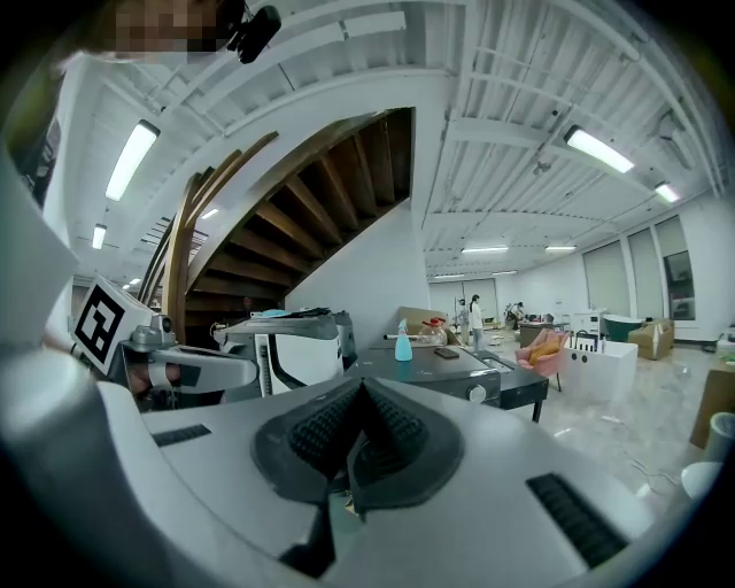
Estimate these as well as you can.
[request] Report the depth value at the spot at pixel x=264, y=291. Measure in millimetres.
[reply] about 1936 mm
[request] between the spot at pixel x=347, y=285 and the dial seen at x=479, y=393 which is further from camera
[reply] the spot at pixel x=347, y=285
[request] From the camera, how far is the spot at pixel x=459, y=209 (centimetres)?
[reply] about 260.1 cm
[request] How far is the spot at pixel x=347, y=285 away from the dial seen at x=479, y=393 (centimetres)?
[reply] about 183.4 cm
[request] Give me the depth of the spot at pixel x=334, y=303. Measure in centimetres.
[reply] about 214.6 cm
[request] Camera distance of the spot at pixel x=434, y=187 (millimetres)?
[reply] about 1711 mm
